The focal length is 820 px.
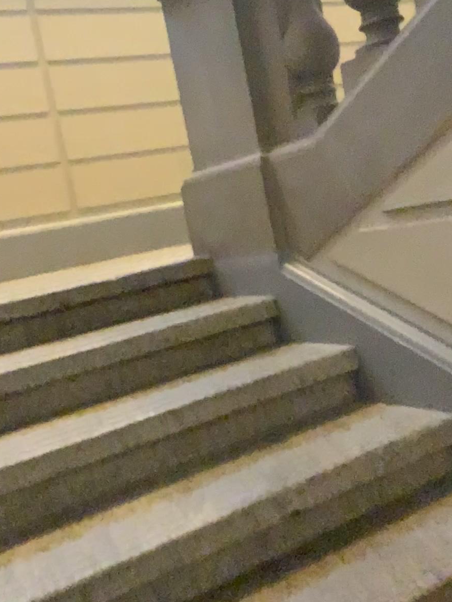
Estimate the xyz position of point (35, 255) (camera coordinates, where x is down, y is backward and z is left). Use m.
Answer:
(-0.27, -4.82, 1.12)

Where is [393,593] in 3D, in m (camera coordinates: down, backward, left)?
(0.53, -1.49, -0.30)

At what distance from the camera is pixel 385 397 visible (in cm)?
223

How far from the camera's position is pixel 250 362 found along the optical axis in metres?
2.30

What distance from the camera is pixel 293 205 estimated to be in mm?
2459

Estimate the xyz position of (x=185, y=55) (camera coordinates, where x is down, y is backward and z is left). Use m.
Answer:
(-0.82, -2.75, 0.14)

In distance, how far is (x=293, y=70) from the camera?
95.5 inches

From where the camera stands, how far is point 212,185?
8.90 ft

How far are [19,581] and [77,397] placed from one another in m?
0.75

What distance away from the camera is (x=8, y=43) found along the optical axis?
4.85 m

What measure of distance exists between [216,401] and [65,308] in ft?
2.46

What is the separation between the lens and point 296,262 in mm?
2485

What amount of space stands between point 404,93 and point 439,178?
0.23m

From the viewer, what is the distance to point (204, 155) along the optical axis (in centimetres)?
276

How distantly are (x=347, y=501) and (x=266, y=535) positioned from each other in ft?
0.75

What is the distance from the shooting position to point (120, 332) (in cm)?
239

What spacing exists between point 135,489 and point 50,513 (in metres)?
0.21
